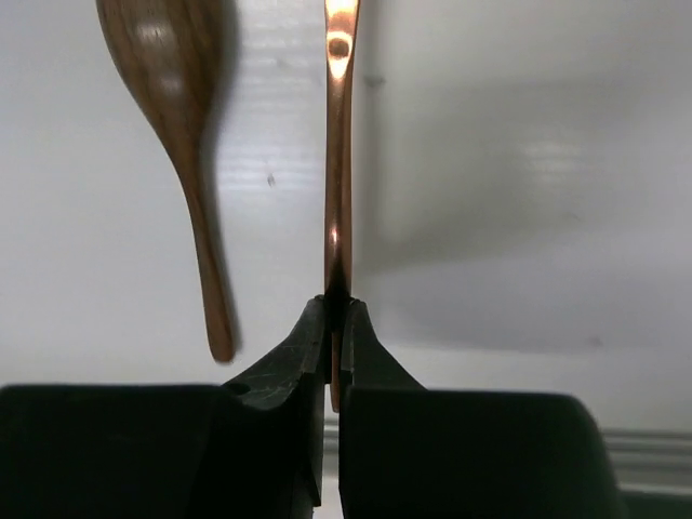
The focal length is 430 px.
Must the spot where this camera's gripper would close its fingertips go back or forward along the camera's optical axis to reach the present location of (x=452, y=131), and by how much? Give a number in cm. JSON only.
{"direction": "back", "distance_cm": 2.4}

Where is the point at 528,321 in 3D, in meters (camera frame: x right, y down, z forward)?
(0.068, 0.026, 0.167)

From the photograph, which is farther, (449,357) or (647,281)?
(449,357)

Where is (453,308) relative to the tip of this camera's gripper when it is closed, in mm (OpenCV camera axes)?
(44, 1, 17)

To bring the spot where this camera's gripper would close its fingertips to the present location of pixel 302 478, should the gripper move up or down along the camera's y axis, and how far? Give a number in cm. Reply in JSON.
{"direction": "down", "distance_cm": 1.7}

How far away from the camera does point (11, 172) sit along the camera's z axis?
0.148 m

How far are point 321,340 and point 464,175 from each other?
0.226ft

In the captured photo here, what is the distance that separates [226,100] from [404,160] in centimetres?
5.6

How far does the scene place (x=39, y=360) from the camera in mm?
213

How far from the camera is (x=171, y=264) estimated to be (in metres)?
0.167

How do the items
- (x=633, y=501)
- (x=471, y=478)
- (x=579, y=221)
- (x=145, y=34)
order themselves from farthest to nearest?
(x=633, y=501)
(x=579, y=221)
(x=145, y=34)
(x=471, y=478)

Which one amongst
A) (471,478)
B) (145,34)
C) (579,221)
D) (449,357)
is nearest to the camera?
(471,478)

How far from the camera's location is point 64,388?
0.111 feet

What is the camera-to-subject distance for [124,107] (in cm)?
13.0

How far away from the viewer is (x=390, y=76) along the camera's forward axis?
0.387 ft

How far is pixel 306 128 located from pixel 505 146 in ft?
0.197

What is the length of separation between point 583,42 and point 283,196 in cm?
9.7

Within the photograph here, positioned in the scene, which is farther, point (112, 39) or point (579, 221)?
point (579, 221)

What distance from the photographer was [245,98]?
0.125 m

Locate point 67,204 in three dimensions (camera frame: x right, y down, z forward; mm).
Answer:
(-106, -19, 154)

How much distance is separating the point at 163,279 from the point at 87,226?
34 mm

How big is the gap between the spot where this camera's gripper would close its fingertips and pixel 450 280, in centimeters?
4.3

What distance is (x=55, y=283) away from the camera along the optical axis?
0.583 ft

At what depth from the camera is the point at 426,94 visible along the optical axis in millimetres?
120

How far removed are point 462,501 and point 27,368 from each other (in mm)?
264

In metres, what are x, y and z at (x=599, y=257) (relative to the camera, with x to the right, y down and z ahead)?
(0.085, 0.001, 0.146)

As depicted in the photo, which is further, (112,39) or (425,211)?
(425,211)
